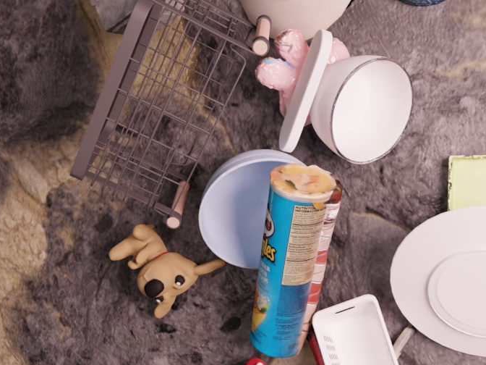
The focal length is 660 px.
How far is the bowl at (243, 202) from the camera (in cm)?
78.2
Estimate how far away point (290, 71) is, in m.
0.726
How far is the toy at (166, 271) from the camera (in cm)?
84.9
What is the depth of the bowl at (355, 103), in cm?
73.0
